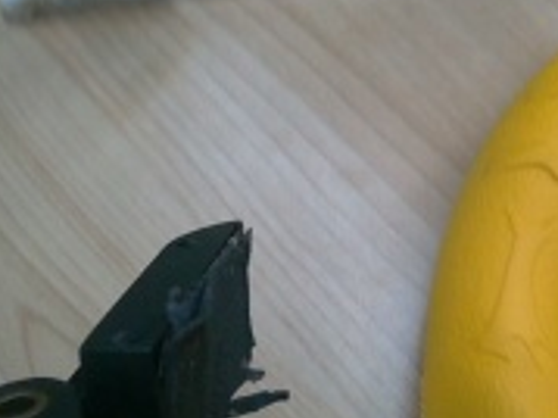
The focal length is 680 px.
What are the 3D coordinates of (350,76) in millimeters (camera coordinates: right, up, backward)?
(26, 47, -240)

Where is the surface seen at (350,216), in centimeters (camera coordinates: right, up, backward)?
(2.3, -0.3, -21.6)

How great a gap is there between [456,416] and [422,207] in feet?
0.267

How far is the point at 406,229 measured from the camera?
0.211m

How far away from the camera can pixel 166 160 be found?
0.767 feet

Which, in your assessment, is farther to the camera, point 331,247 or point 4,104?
point 4,104

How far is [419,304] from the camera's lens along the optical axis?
20.0cm

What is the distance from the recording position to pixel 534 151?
6.82 inches

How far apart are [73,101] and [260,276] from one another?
0.095 m

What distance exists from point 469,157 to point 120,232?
0.378 feet

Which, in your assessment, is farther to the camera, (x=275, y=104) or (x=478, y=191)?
(x=275, y=104)

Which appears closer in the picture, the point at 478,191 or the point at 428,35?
the point at 478,191

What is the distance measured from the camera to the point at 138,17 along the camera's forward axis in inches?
10.37

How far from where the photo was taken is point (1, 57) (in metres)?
0.262

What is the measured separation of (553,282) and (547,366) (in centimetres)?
2.2

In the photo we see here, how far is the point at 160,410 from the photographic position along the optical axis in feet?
0.233

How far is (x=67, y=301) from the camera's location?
0.707 ft

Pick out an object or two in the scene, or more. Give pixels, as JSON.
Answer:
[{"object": "yellow ring", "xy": [509, 372]}]
